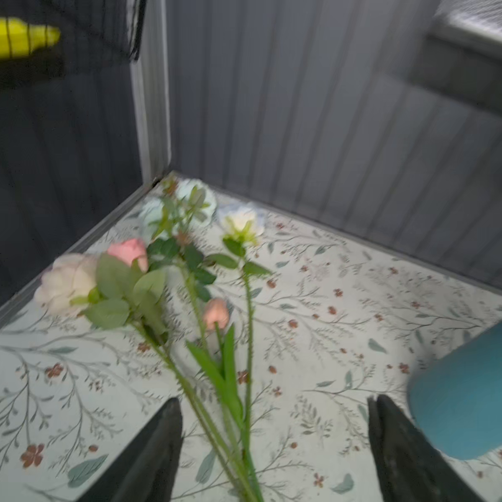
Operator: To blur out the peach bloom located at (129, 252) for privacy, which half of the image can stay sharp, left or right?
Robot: right
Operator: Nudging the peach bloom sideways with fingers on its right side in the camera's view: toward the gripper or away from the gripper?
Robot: away from the gripper
